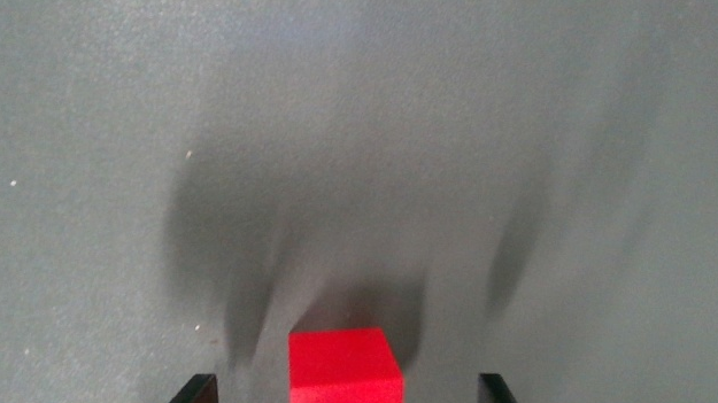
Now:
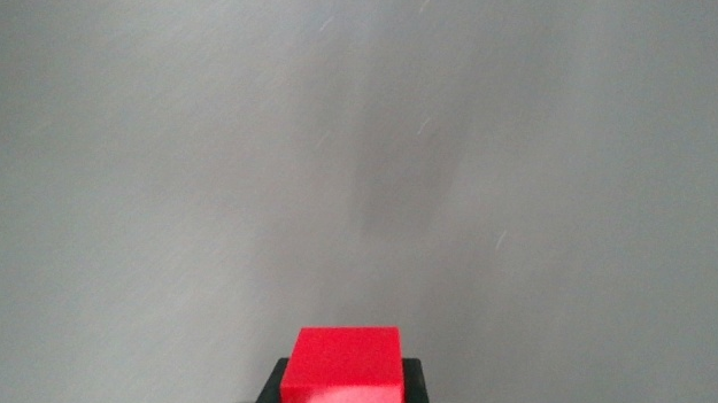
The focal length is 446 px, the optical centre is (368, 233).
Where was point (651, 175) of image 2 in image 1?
[553, 379]
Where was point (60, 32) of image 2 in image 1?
out of view
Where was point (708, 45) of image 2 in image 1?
[640, 211]
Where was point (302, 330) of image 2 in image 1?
moved
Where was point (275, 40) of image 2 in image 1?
out of view
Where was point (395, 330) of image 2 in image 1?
moved
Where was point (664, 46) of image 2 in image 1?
[578, 212]
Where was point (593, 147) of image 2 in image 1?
[468, 349]
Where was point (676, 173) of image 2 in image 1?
[587, 376]
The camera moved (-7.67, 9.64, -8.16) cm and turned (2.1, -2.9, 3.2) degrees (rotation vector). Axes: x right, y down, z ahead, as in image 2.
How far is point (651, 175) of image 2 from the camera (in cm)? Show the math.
In image 1: (553, 379)
Lens distortion: small
Corrected for the turn = (553, 379) rotated by (-2.1, 2.9, -3.2) degrees = (591, 389)
Disparity in y = 389 - 175 = 214 px
Pixels from centre = 389 - 233 = 156 px
Depth = (focal length * move down - pixels from centre * move ahead) / disparity = (446 * 9.64 - 156 * (-8.16)) / 214 = (4299.44 - (-1272.96)) / 214 = 5572.4 / 214 = 26.0 cm
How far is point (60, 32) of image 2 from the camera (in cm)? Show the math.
In image 1: out of view, so can't triangulate
Estimated depth ~ 19.8 cm
